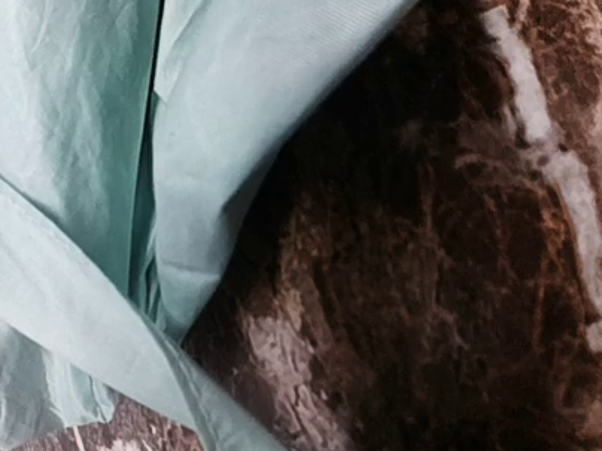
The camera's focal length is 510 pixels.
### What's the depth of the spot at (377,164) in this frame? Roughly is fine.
about 4in

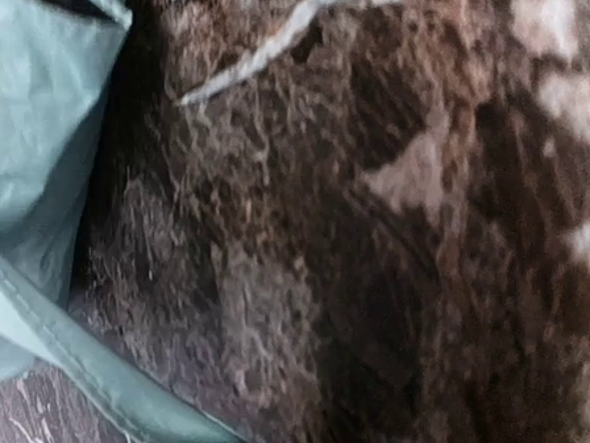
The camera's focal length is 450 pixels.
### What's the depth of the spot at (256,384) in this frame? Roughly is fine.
about 4in

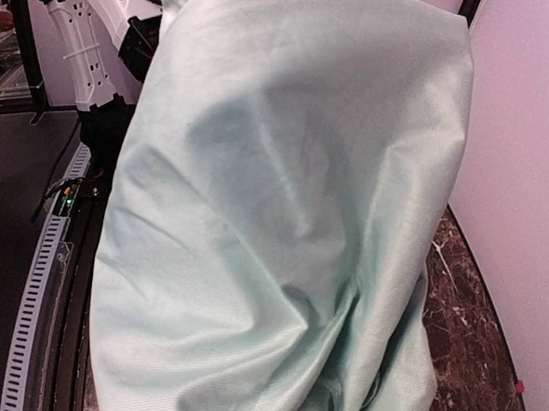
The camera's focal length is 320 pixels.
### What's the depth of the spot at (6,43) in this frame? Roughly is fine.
about 33in

